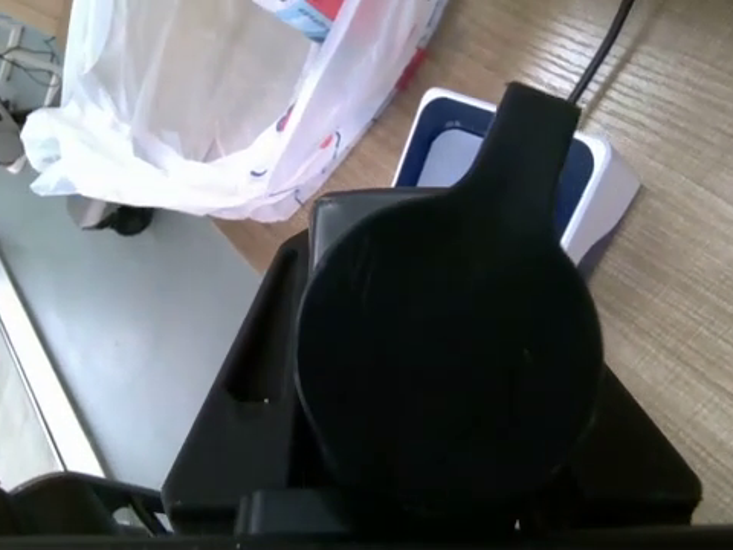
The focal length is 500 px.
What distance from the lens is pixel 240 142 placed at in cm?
42.2

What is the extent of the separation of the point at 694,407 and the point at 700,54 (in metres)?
0.16

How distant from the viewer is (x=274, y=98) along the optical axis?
16.19 inches

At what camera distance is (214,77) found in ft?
1.41

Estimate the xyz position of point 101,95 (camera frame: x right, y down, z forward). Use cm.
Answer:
(-20.6, -14.0, 38.0)

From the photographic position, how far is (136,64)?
387mm

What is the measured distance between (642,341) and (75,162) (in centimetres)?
32.7

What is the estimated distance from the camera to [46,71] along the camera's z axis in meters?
2.23

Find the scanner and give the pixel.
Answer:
[599,181]

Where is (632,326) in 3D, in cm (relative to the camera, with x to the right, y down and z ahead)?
(13.0, 2.5, 24.7)

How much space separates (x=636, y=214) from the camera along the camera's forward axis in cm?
25.1

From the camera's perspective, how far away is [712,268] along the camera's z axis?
23.0 cm

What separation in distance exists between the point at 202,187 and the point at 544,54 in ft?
0.71

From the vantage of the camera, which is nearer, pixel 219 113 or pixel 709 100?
pixel 709 100

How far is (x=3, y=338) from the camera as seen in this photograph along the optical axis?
2402mm

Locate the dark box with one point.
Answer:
(339, 217)

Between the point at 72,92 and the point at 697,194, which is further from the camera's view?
the point at 72,92

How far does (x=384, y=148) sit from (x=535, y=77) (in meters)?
0.10
